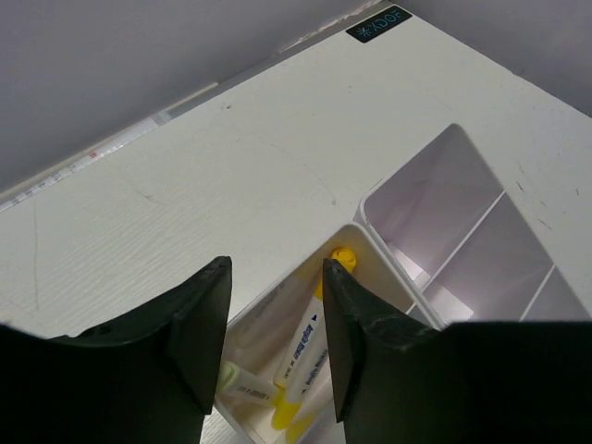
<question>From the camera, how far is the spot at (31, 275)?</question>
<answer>From the viewpoint of this photo, the spot at (31, 275) is 280 millimetres away.</answer>
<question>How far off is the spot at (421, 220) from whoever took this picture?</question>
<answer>The picture puts the spot at (421, 220) at a depth of 273 millimetres.</answer>
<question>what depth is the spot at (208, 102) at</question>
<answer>The spot at (208, 102) lies at roughly 388 millimetres from the camera.</answer>
